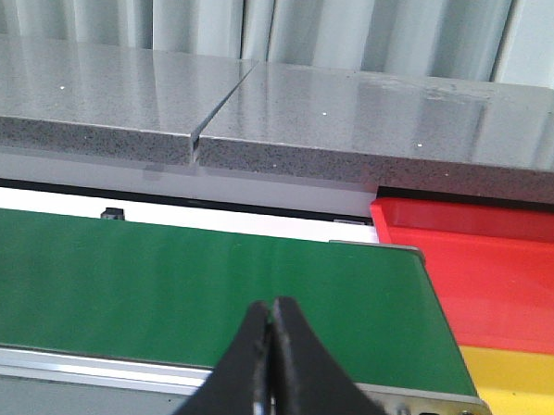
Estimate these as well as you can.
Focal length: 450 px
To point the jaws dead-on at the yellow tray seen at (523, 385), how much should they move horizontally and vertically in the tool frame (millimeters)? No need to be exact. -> right: 179 mm, then down: 158 mm
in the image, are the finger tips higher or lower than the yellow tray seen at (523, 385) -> higher
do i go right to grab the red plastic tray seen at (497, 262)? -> yep
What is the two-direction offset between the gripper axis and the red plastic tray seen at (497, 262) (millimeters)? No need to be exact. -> right: 242 mm, then down: 151 mm
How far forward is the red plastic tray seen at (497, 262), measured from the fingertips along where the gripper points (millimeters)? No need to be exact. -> 336 mm
